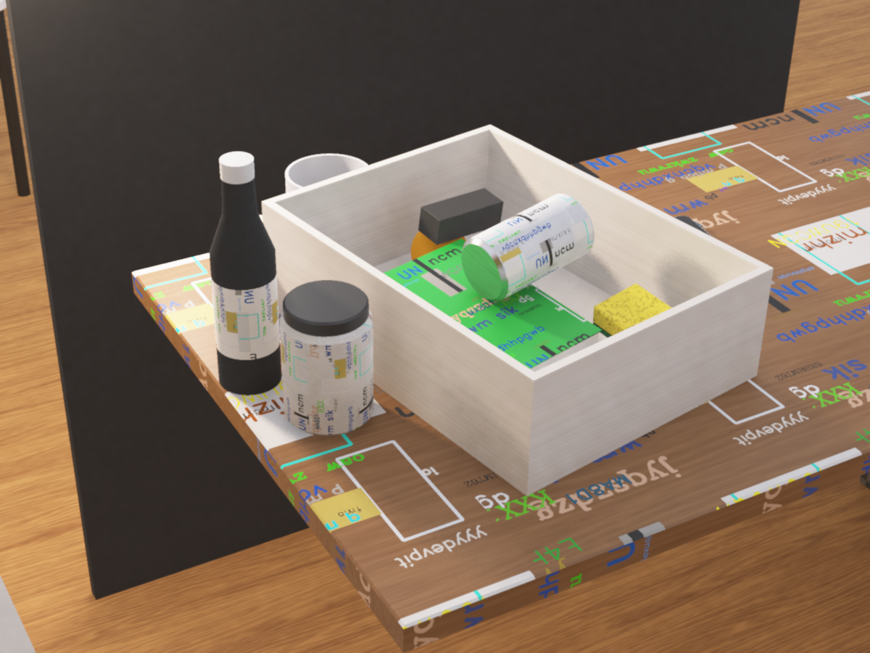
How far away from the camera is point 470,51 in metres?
2.10

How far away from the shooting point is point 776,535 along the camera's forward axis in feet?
7.82

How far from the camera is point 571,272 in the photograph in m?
1.60

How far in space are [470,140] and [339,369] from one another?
1.343ft

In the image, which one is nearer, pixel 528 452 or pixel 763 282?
pixel 528 452

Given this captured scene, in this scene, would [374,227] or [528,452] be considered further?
[374,227]

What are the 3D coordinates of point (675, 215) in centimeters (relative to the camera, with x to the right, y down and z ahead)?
(27.8, -12.8, 171.9)

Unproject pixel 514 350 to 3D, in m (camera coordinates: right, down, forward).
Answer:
(0.073, 0.022, 1.374)

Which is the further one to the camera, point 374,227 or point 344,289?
point 374,227

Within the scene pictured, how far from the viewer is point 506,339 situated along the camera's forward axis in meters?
1.39

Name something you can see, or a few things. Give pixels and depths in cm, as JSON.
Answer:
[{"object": "block", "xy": [460, 216], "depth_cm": 151.9}, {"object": "can", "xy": [527, 247], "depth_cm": 140.6}]

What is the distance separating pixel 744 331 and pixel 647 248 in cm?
14.9

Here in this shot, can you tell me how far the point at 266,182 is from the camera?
2031 millimetres

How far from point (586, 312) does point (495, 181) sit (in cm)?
20.9

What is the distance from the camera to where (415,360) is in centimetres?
134.7

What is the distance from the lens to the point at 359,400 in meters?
1.34

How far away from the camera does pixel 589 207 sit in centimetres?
153.8

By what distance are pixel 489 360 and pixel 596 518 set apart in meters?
0.16
